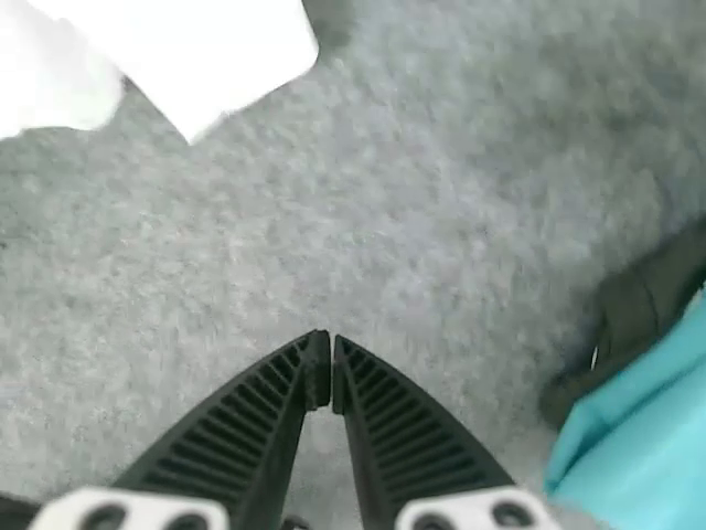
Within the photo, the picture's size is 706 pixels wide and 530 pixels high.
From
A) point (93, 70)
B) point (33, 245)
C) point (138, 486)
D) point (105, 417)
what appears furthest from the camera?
point (105, 417)

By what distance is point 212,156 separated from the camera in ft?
0.666

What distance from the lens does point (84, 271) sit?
8.75 inches

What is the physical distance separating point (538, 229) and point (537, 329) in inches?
1.96

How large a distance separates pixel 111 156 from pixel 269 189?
64mm

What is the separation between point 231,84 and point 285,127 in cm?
2.5

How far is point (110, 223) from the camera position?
0.702 ft

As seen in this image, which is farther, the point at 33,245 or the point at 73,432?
the point at 73,432

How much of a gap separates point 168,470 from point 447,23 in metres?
0.172

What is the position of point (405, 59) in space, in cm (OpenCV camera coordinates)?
(1.6, -7.8, 18.9)

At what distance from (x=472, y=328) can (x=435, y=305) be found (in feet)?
0.072

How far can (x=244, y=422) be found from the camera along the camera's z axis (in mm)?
96

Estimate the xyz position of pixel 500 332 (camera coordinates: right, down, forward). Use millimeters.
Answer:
(64, 32, 233)

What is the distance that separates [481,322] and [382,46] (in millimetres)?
127

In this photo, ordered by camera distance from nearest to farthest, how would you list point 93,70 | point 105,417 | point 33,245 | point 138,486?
point 138,486 < point 93,70 < point 33,245 < point 105,417

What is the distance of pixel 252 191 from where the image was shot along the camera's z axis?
0.684ft

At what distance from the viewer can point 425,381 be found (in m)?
0.244

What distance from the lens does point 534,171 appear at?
204 millimetres

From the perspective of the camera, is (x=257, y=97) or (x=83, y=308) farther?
(x=83, y=308)

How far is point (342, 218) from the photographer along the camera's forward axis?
0.697ft

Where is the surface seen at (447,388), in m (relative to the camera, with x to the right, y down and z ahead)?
(0.041, 0.060, 0.245)

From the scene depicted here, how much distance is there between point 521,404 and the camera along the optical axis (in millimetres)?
249

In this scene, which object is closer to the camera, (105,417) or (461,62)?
(461,62)
